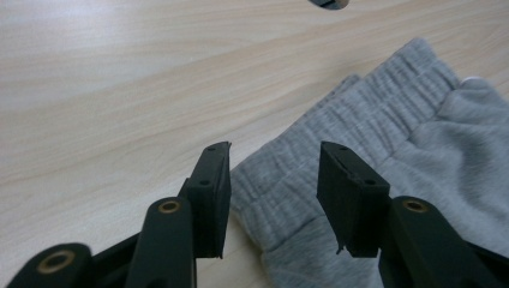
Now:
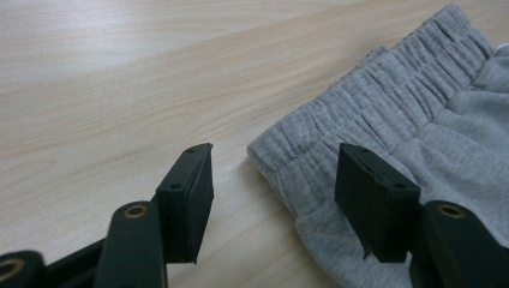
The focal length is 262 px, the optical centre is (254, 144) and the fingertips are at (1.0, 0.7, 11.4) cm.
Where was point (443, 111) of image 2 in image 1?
[404, 144]
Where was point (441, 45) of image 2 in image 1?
[406, 77]
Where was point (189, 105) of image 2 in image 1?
[165, 133]
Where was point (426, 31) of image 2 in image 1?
[392, 64]
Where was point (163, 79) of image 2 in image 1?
[141, 107]
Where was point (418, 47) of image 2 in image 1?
[385, 78]
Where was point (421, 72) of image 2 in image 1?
[387, 103]
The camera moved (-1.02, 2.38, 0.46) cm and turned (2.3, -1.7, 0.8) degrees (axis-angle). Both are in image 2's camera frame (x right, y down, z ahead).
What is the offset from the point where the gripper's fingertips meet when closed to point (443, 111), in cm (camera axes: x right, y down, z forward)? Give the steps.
Same point in image 1: (404, 144)
Lens distortion: small
With the camera's turn undone = (404, 144) rotated by (-2.3, 1.7, -0.8) degrees = (415, 152)
Disparity in y = 152 - 111 = 41 px
Pixels from centre = 152 - 144 = 8 px
Depth = (focal length × move down - pixels from centre × move ahead) / disparity = (262 × 2.38 - 8 × 0.46) / 41 = (623.56 - 3.68) / 41 = 619.88 / 41 = 15.1 cm
Right of the camera = (x - centre x) × depth / focal length = (443 - 254) × 15.1 / 262 = 10.9 cm
Down from the camera = (y - centre y) × depth / focal length = (111 - 144) × 15.1 / 262 = -1.9 cm
From the fingertips = (right, down, depth) - fingertips = (10.9, -1.9, 15.1) - (1.0, 0.7, 11.4) = (9.9, -2.6, 3.7) cm
Would the fingertips close on that exact spot? no
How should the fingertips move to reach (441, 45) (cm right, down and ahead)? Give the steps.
Same point in image 1: (406, 77)
Lens distortion: small
With the camera's turn undone = (406, 77) rotated by (-2.3, 1.7, -0.8) degrees = (414, 85)
Disparity in y = 85 - 45 = 40 px
Pixels from centre = 85 - 144 = -59 px
Depth = (focal length × move down - pixels from centre × move ahead) / disparity = (262 × 2.38 - (-59) × 0.46) / 40 = (623.56 - (-27.14)) / 40 = 650.7 / 40 = 16.3 cm
Right of the camera ≈ 11.8 cm
Down from the camera ≈ -6.3 cm
From the fingertips = (right, down, depth) - fingertips = (11.8, -6.3, 16.3) - (1.0, 0.7, 11.4) = (10.8, -7.0, 4.9) cm
Would the fingertips close on that exact spot? no
